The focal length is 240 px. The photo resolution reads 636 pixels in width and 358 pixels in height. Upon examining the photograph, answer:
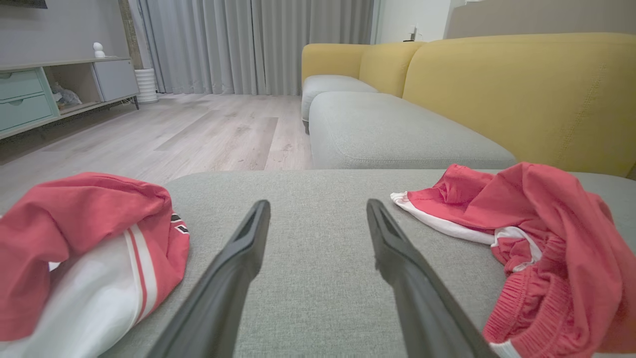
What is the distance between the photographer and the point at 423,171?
491 mm

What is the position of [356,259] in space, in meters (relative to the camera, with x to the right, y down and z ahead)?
(0.041, 0.075, 0.259)

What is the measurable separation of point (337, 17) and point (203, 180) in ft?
11.81

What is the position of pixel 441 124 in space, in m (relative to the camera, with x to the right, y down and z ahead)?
(0.448, -0.238, 0.873)

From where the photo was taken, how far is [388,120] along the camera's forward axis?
85.4 cm

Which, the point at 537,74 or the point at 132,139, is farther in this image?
the point at 132,139

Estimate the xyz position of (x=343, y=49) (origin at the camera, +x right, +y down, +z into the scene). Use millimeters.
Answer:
(280, -1538, 2642)

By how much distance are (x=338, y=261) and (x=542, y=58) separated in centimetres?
88.5

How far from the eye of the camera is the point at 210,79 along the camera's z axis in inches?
134.24

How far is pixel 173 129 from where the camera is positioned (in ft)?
6.37

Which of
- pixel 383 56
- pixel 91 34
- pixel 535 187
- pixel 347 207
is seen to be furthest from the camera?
pixel 91 34

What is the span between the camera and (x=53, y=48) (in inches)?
72.52

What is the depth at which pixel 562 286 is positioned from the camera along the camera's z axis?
173 mm

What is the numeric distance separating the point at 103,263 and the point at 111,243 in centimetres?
1.8

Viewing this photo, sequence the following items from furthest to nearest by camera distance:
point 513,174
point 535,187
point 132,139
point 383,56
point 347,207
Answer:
point 383,56 > point 132,139 > point 347,207 > point 513,174 > point 535,187

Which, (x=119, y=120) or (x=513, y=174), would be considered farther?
(x=119, y=120)

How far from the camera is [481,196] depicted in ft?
0.95

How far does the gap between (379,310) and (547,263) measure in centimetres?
14.2

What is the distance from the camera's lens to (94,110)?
2.40 metres

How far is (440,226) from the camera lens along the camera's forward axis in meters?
0.30

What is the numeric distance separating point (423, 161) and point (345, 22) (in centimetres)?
336.8

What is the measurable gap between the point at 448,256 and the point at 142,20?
14.034 feet
